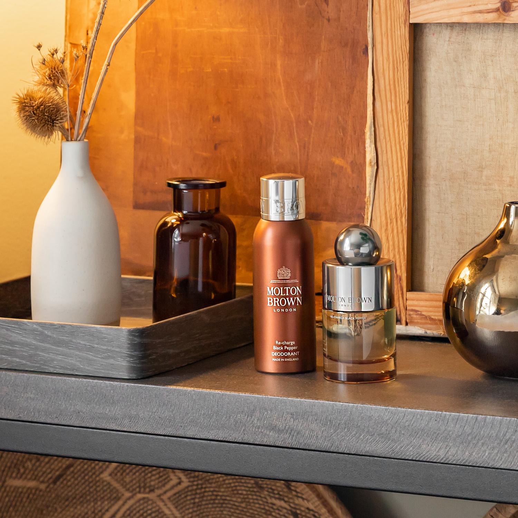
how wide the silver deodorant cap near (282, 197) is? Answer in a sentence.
The width of the silver deodorant cap near (282, 197) is 3.7 centimetres.
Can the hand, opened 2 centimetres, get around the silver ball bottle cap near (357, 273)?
Nope.
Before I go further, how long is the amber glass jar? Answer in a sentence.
The object referred to as the amber glass jar is roughly 12.4 centimetres long.
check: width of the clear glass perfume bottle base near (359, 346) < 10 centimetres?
Yep.
